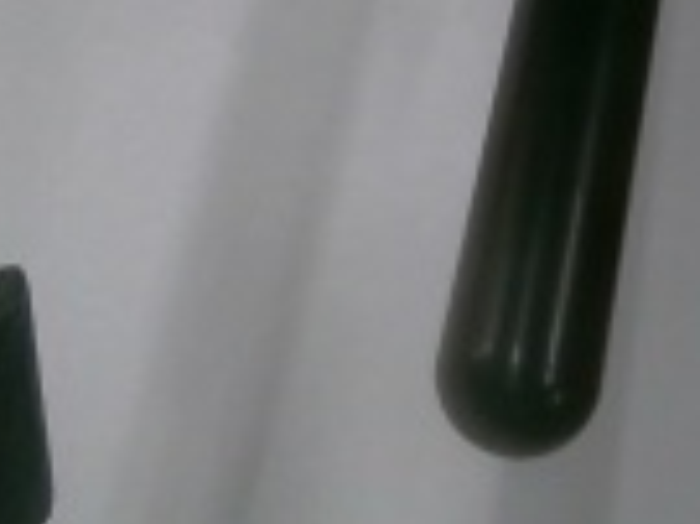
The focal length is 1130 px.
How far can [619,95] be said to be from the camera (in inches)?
4.56

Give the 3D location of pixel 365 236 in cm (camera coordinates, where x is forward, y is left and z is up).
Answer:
(17.8, -0.3, 0.4)

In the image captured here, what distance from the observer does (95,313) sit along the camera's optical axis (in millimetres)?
172

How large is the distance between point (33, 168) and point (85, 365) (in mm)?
33

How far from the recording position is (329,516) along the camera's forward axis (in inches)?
6.47

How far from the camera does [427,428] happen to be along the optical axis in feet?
0.56

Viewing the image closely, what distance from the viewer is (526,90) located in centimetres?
11.6

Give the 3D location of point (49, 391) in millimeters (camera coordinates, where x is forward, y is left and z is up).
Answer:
(168, 43, -19)

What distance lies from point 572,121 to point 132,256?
0.08 meters

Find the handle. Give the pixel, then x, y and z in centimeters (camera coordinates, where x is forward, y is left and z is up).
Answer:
[557, 137], at (11.2, -2.1, 1.3)

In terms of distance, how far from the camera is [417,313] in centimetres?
17.5

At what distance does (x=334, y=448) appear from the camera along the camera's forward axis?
0.17m

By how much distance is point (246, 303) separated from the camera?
17.4cm

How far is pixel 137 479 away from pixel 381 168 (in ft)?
0.20
